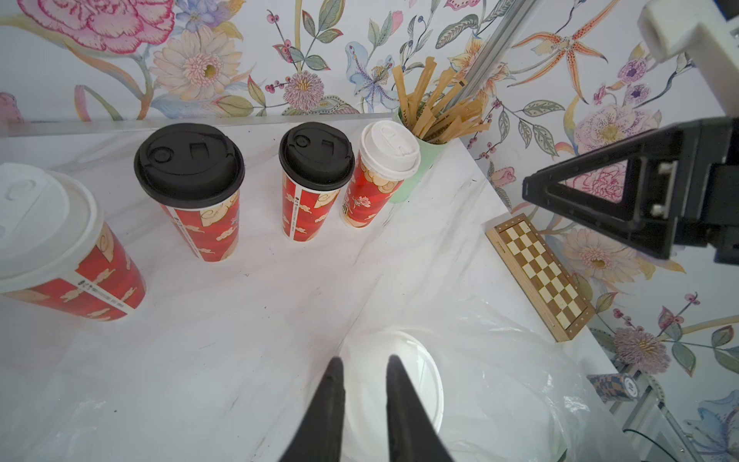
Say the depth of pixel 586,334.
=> Approx. 545 mm.
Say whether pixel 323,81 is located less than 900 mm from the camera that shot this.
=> Yep.
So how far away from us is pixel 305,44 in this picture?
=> Approx. 484 mm.
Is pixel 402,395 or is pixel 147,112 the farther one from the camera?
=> Pixel 147,112.
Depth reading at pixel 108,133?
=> Approx. 404 mm.
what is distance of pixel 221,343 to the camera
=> Approx. 328 mm.
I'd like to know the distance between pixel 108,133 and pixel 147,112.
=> Approx. 72 mm.
